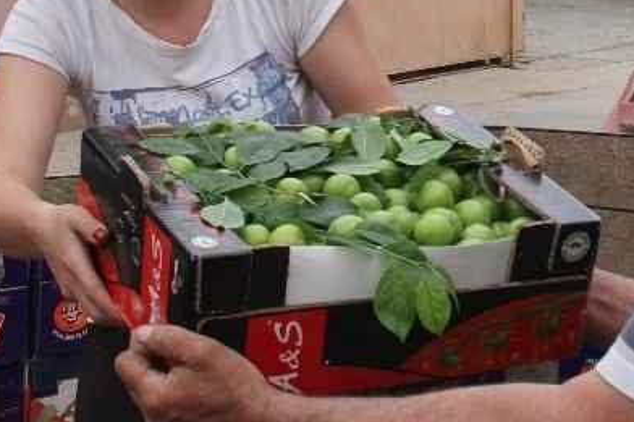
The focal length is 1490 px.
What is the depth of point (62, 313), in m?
4.676
